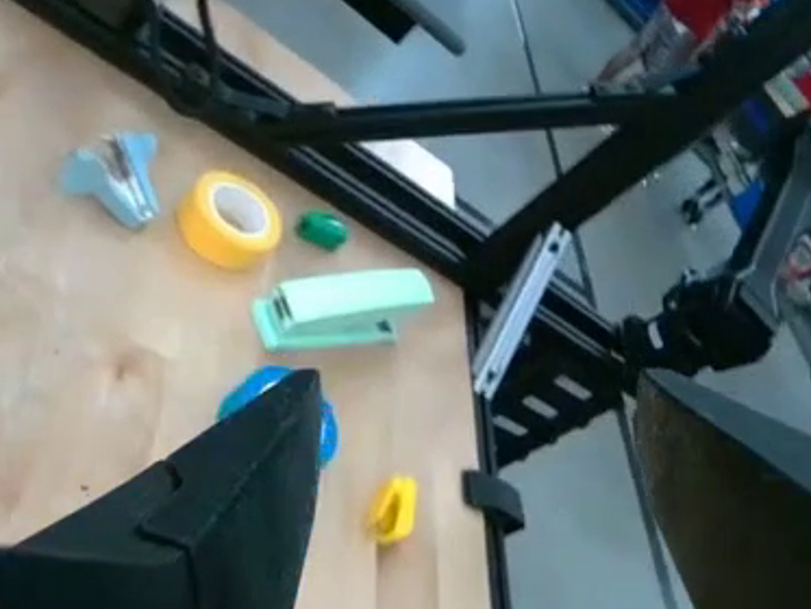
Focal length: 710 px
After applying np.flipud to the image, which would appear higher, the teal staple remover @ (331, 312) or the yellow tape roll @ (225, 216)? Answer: the teal staple remover
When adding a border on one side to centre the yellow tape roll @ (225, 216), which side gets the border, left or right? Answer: left
